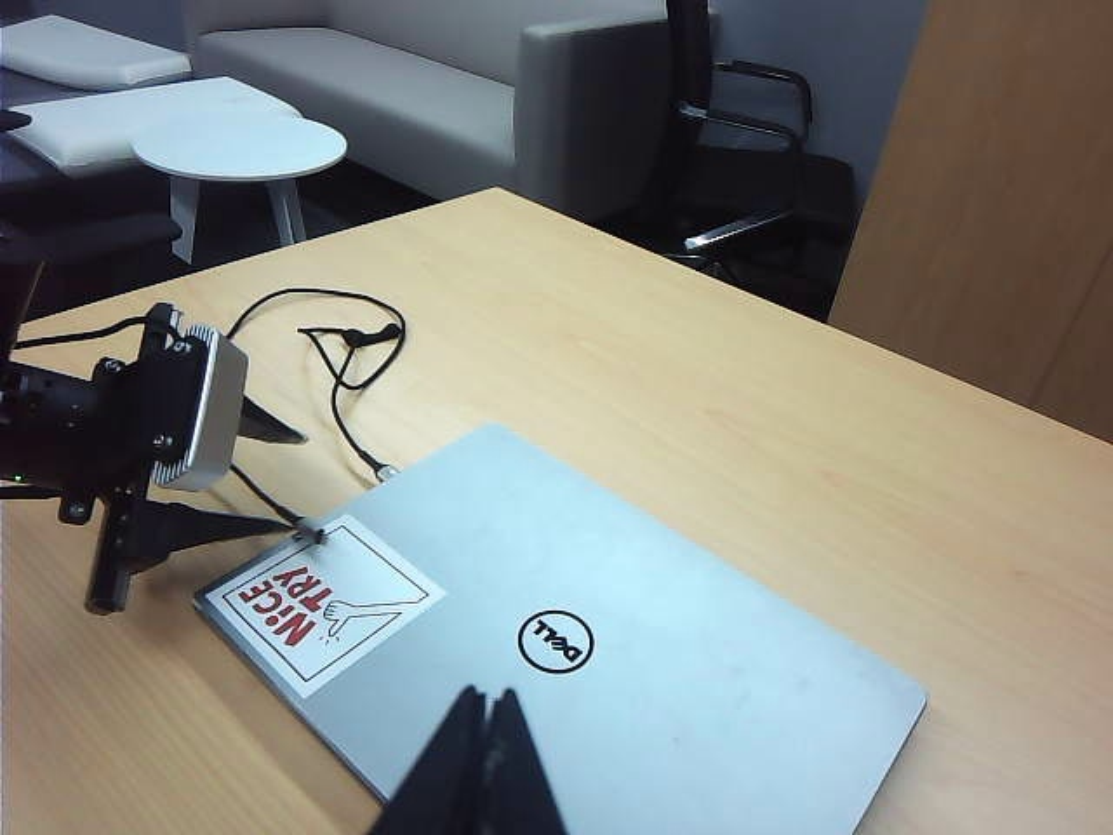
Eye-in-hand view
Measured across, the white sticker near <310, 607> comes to 9.0 cm.
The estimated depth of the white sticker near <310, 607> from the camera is 42.2 cm.
